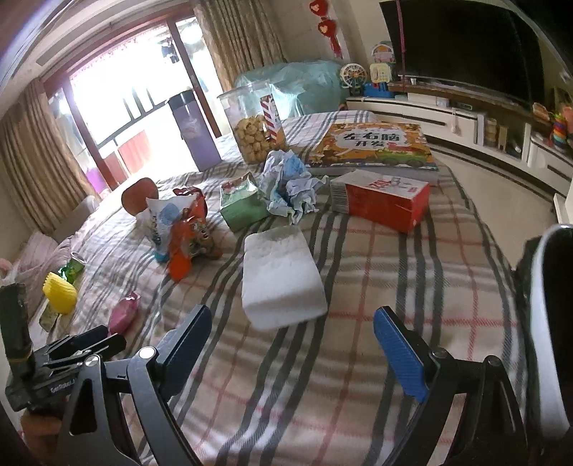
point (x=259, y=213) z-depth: 23 centimetres
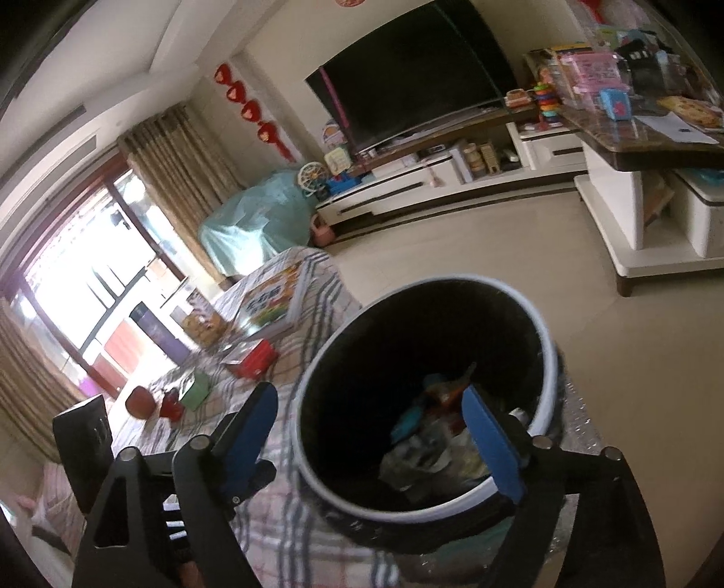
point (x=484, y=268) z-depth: 101 centimetres
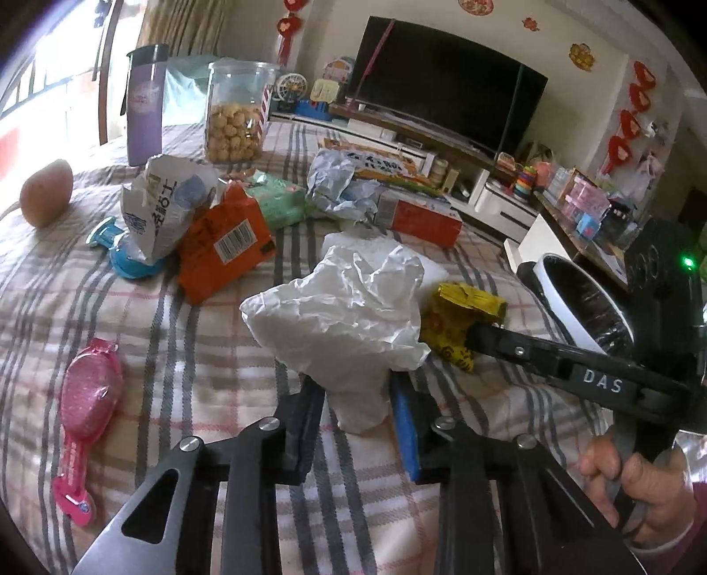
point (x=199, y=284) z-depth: 14 centimetres
